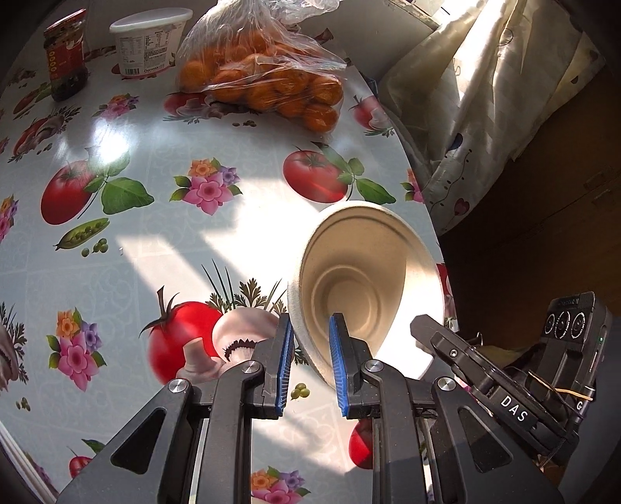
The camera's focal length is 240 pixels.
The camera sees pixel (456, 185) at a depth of 15.9 in.
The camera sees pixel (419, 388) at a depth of 2.7 in.
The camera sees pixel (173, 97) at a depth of 7.7 in.
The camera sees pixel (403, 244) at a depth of 7.1 in.
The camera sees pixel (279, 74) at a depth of 7.4 in.
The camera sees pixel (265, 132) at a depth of 8.8 in.
